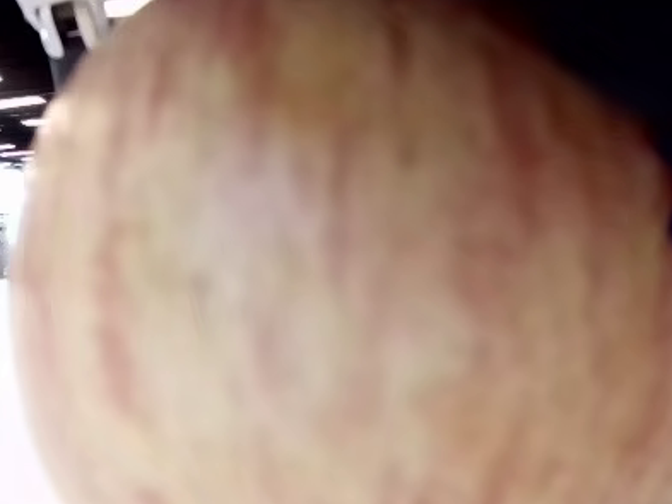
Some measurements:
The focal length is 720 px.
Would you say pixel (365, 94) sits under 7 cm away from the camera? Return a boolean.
True
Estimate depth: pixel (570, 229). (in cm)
~4.7 cm
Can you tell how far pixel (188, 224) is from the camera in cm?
~4.7 cm
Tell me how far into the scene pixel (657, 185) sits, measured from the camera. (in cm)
~4.8 cm
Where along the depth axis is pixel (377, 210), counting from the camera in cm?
~4.5 cm
